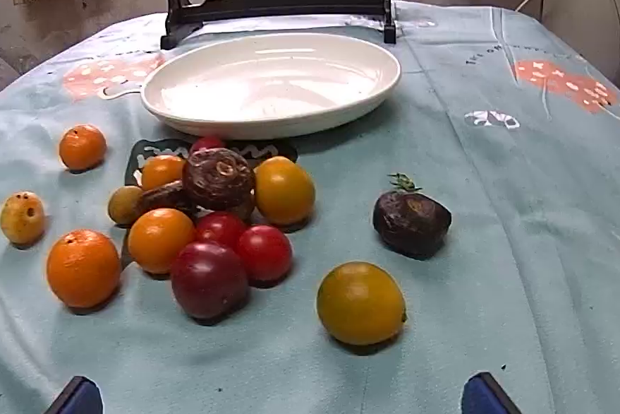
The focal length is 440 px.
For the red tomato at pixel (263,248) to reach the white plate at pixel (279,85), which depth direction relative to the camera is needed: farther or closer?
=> farther
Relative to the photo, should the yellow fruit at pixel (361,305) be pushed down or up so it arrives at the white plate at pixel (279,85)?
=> up
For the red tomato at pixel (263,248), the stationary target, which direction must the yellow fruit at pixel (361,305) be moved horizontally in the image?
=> left
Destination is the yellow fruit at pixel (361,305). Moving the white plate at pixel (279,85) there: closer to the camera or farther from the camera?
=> closer
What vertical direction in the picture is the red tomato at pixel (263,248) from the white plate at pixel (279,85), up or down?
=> down
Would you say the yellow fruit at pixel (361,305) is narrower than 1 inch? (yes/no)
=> No
